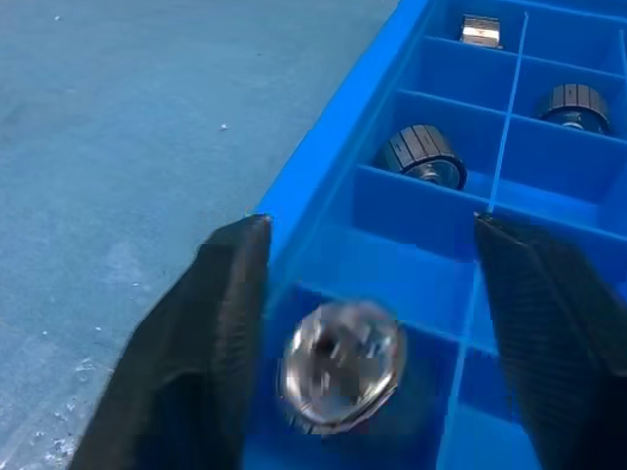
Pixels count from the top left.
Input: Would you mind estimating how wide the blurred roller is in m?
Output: About 0.031 meters, judging by the image.
